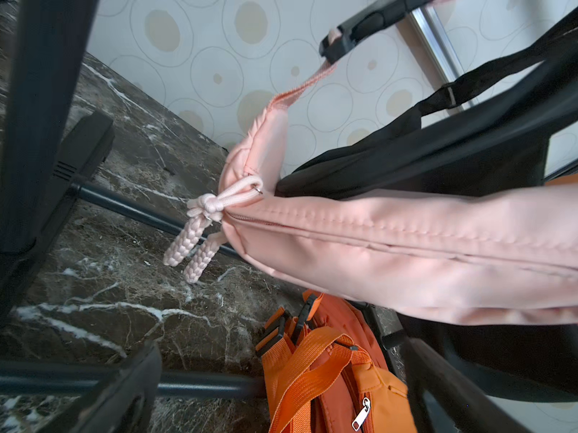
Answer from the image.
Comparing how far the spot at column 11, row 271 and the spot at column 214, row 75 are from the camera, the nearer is the spot at column 11, row 271.
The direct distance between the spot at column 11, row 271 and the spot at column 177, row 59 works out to 429mm.
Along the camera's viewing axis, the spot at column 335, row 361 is 291mm out.
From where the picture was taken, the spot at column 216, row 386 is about 223mm away.
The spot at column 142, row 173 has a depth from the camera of 341mm.
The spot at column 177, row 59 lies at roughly 453mm from the camera.
